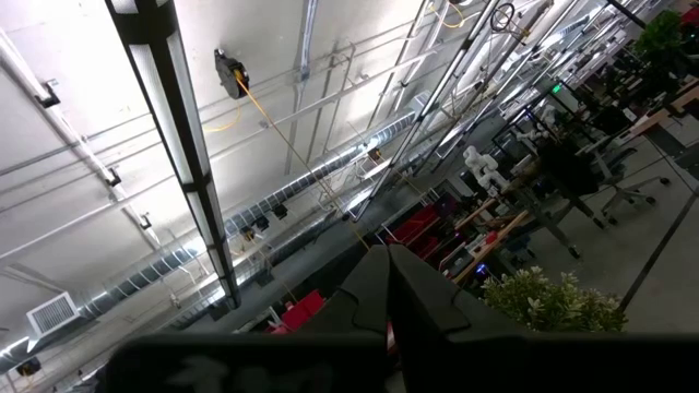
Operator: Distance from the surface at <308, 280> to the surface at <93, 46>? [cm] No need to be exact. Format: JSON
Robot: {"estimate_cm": 381}
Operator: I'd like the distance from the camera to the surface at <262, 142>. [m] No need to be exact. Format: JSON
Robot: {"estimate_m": 3.71}
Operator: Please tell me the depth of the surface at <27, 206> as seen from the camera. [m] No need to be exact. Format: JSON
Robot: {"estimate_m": 2.53}
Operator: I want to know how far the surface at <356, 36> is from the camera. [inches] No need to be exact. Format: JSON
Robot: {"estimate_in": 131}
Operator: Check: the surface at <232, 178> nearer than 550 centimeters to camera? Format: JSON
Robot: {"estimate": true}
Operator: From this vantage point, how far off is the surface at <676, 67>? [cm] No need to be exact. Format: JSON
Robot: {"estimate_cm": 216}
